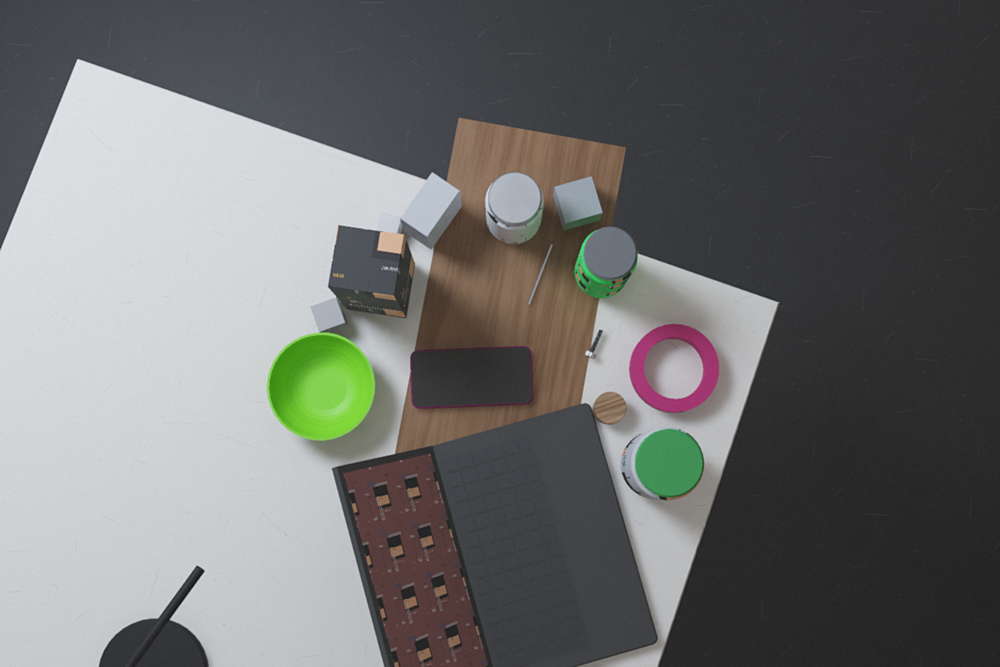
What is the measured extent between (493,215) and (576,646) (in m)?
0.53

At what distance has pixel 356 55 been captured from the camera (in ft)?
7.96

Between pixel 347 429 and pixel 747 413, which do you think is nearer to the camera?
pixel 347 429

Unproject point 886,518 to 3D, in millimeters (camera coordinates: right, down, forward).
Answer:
(691, 330, 2328)

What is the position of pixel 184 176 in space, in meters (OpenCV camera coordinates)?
(-0.399, -0.198, 1.648)

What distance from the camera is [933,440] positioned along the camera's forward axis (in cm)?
234.4

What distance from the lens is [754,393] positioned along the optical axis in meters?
2.35

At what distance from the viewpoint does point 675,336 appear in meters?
1.60

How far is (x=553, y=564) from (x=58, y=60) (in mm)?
1457

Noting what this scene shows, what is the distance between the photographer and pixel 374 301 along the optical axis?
1.51 m

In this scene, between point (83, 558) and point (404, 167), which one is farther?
point (404, 167)

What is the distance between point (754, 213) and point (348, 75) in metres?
0.79

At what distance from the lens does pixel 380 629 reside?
4.661ft

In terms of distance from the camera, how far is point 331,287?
144.2 cm

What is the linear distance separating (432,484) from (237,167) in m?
0.47

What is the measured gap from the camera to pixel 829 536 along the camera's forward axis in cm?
232.4
